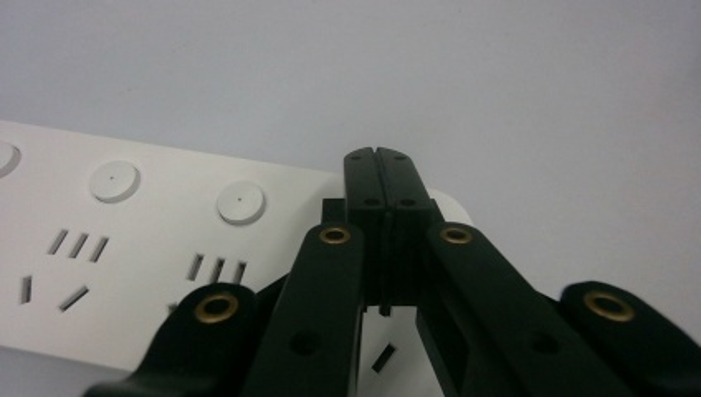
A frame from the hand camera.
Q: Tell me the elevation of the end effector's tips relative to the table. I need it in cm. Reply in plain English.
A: The tips are 4.1 centimetres up.
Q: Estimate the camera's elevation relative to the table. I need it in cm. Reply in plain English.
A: The camera is at 13.2 centimetres.
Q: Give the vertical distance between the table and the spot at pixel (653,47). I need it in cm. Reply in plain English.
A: It's 0.0 centimetres up.
